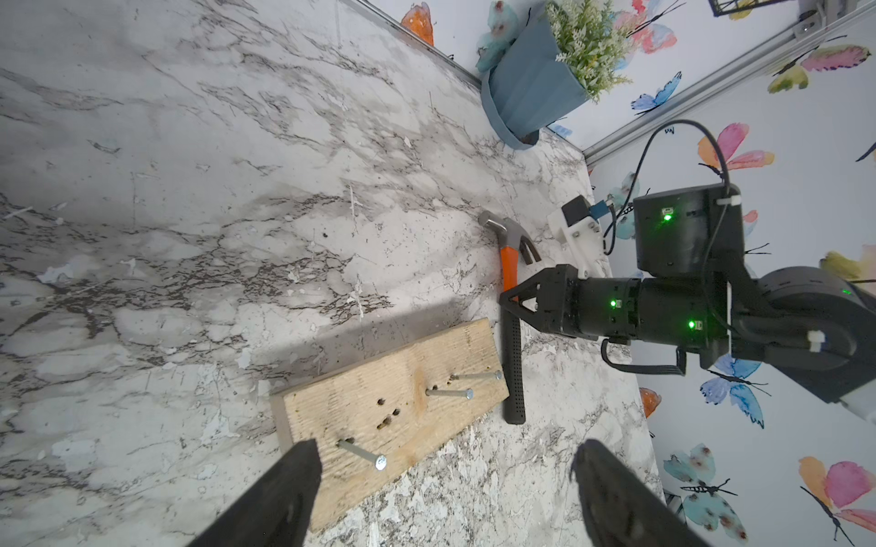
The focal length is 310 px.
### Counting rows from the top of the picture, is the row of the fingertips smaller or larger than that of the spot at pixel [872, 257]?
The row number is larger for the fingertips.

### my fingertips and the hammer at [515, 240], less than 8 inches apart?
nope

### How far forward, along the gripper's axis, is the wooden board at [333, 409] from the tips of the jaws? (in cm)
8.6 centimetres.

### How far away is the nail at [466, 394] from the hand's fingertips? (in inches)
5.1 inches, roughly.

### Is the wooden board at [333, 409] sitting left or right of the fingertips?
From what I can see, left.

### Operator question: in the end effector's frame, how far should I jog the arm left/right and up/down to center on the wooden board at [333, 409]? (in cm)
Move 7.4 centimetres to the left and 8.0 centimetres down.

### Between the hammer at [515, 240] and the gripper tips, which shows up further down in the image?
The gripper tips are further down in the image.

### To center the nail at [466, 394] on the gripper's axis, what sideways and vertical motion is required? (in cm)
In the gripper's frame, pointing the fingers straight at the nail at [466, 394] calls for a shift of 1.8 centimetres to the right and 8.0 centimetres down.

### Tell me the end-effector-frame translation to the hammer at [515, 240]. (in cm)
Measured from the fingertips in the end effector's frame, the hammer at [515, 240] lies 10.6 centimetres to the right, 6.6 centimetres down and 35.5 centimetres forward.

